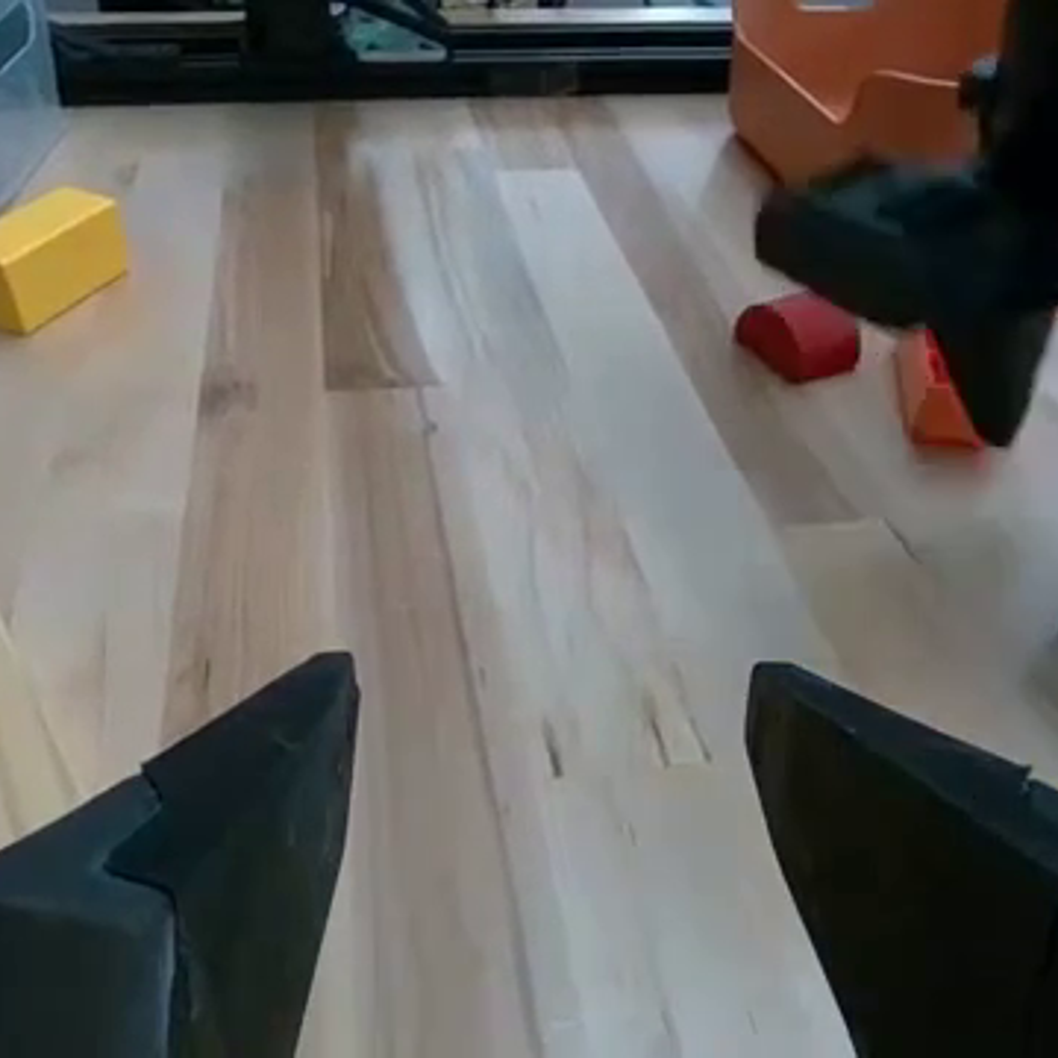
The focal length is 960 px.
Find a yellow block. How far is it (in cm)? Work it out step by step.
Pixel: (48, 254)
Endpoints: (16, 208), (68, 307)
Apparent size = sqrt((68 - 16)**2 + (307 - 208)**2) = 112 px
True size ~ 4.0 cm
Depth = focal length * true size / apparent size = 960 * 4.0 / 112 = 34.3 cm
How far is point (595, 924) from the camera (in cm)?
19.9
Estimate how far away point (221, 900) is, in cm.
6.6
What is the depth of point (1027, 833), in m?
0.066
